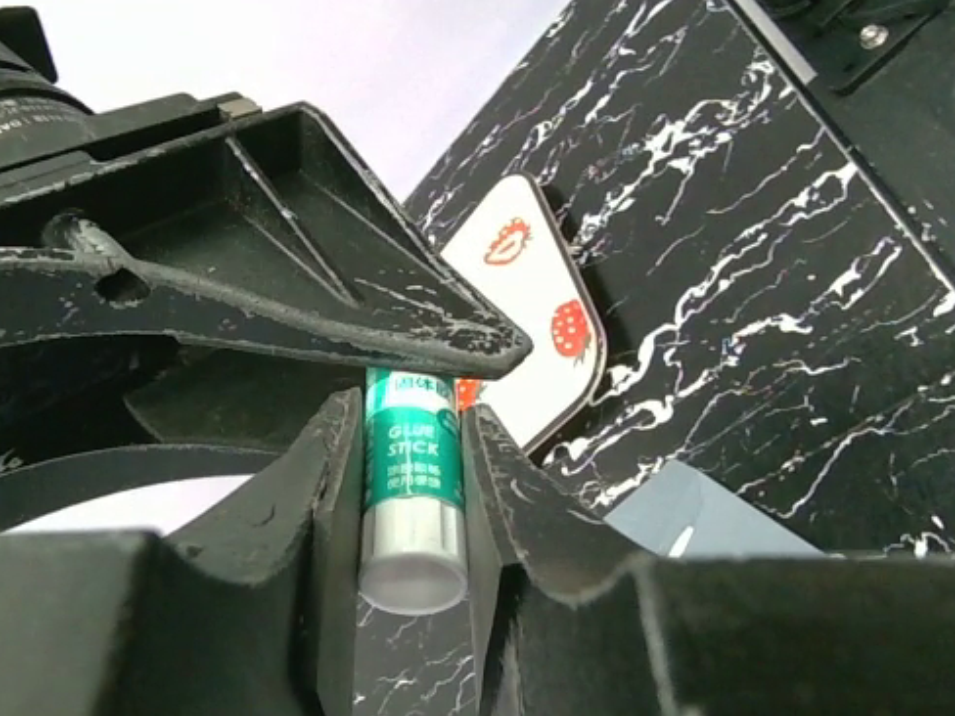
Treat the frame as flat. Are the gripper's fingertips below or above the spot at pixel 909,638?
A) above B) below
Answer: A
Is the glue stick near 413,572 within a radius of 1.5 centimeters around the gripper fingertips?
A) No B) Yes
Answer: A
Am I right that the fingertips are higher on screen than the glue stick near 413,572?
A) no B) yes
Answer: B
